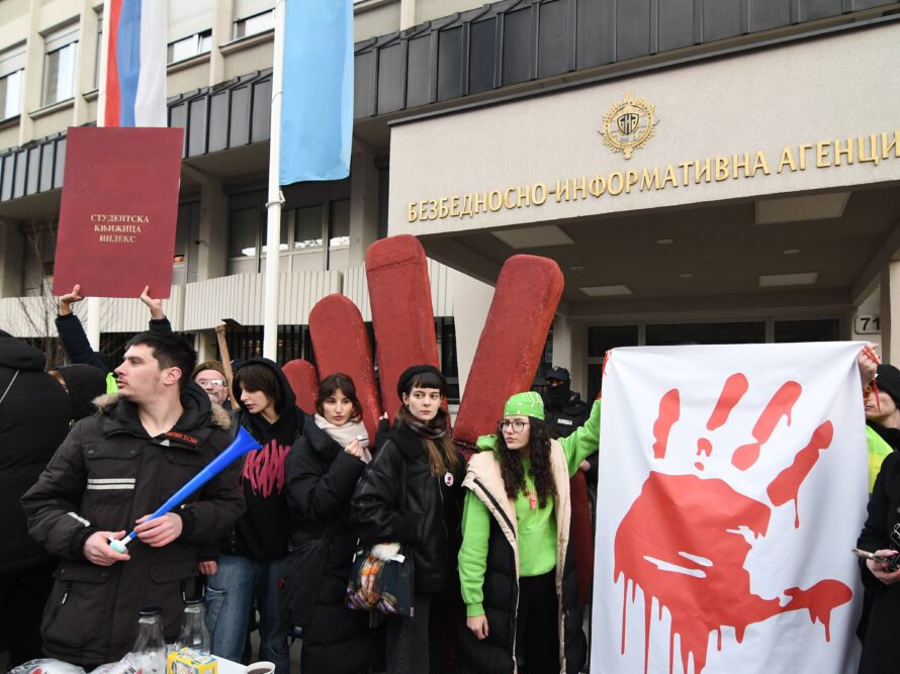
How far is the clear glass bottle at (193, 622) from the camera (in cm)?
197.2
